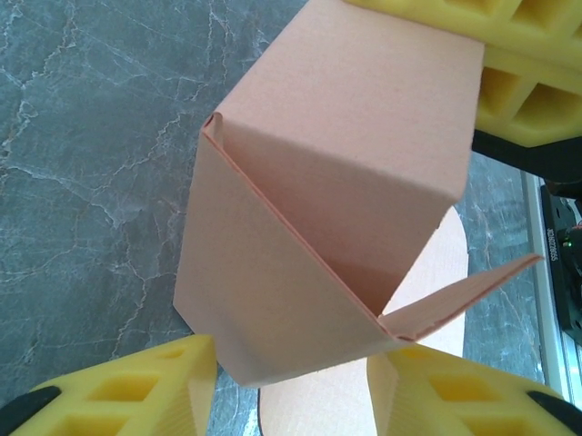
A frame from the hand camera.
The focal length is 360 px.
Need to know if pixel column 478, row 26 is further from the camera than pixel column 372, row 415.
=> No
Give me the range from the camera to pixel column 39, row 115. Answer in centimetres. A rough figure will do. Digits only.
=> 13
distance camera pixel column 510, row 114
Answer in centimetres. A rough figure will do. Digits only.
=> 8
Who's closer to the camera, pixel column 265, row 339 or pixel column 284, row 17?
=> pixel column 265, row 339
